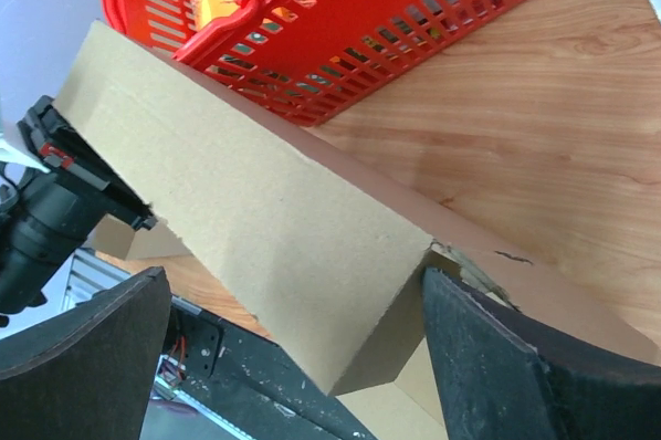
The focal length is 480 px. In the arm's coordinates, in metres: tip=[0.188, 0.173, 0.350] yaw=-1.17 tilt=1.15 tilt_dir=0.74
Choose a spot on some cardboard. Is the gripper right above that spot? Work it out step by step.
Cardboard: pixel (317, 238)
Spot straight below the gripper: (312, 280)
Gap right in the picture ≈ 0.002 m
Gap up in the picture ≈ 0.014 m
Picture right, in the arm's axes = (cos(yaw), sin(yaw)) = (cos(-1.17), sin(-1.17)) = (0.390, -0.921)
Picture up, in the arm's axes = (-sin(yaw), cos(yaw)) = (0.921, 0.390)
Move = gap right × picture right + gap up × picture up = 0.002 × (0.390, -0.921) + 0.014 × (0.921, 0.390) = (0.014, 0.004) m
New position = tip + move = (0.188, 0.173) + (0.014, 0.004) = (0.202, 0.177) m
Length of the move = √(0.014² + 0.004²) = 0.015 m
Lined up (within 0.02 m)? 0.015 < 0.02, so yes
